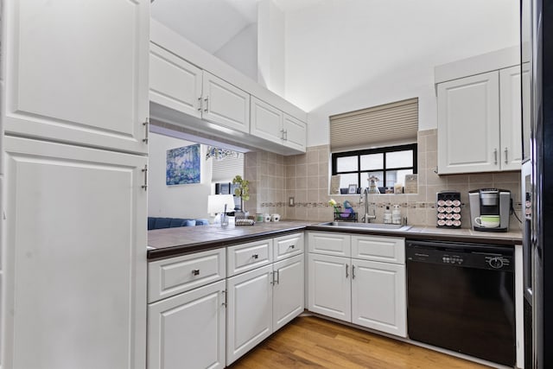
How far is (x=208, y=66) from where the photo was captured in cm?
194

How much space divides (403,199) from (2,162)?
285cm

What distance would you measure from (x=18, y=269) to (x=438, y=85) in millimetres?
2831

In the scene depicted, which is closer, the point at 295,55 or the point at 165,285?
the point at 165,285

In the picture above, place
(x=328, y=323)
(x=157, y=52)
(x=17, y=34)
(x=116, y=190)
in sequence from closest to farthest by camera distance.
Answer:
(x=17, y=34) → (x=116, y=190) → (x=157, y=52) → (x=328, y=323)

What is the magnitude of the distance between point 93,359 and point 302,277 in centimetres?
173

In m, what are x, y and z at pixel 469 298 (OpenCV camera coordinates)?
(1.31, 0.77, 1.83)

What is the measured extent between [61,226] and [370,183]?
2.72m

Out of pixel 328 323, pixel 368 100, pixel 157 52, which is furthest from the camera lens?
pixel 368 100

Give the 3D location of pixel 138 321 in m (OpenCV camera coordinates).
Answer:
(-0.62, 0.61, 1.21)

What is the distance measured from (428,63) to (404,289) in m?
2.15

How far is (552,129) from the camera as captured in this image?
44 centimetres

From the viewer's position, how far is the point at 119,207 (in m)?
1.14

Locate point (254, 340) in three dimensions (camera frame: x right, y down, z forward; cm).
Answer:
(-15, 109, 189)

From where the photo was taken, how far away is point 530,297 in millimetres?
534

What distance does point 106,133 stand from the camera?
111 cm

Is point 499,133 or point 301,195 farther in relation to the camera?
point 301,195

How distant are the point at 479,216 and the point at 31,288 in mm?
2729

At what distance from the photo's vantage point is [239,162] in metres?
4.20

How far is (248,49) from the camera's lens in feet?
12.1

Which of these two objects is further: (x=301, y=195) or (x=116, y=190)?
(x=301, y=195)

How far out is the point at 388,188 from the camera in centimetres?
288

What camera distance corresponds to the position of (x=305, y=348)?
2.01 m
